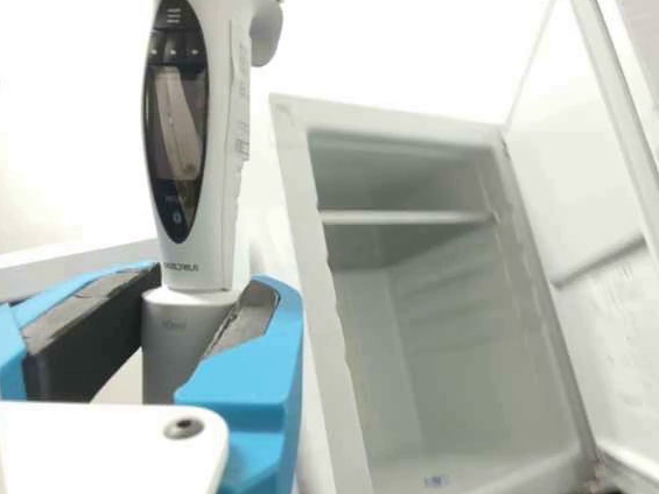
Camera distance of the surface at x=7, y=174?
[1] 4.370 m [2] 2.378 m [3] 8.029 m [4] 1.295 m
[4]
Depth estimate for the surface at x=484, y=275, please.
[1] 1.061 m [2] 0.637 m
[2]
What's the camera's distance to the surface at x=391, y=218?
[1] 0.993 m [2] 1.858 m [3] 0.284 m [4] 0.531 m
[4]
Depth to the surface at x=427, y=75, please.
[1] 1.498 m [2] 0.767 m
[2]
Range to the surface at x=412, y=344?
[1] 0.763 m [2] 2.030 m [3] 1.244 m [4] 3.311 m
[1]
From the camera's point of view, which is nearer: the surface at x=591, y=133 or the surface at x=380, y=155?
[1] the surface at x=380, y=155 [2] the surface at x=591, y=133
[2]
